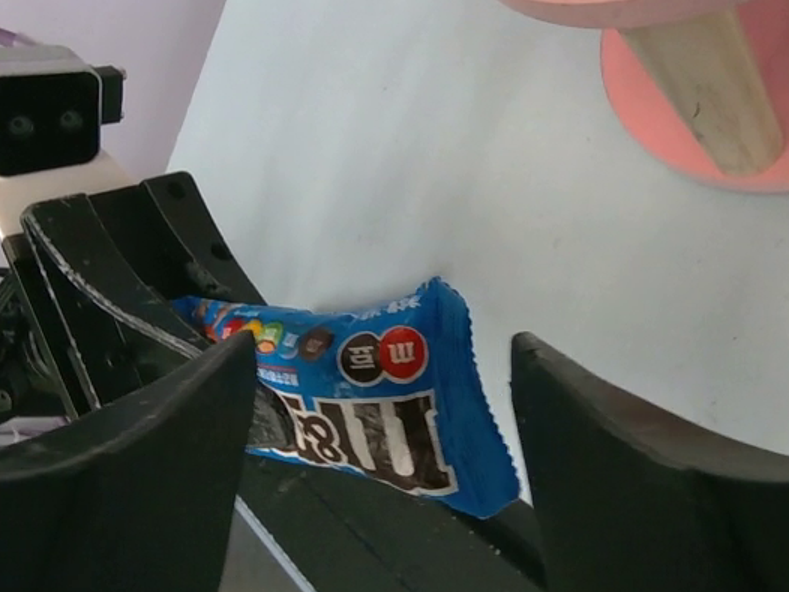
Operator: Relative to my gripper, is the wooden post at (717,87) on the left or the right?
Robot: Confirmed: right.
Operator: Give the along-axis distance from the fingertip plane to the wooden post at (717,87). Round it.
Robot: About 9 centimeters.
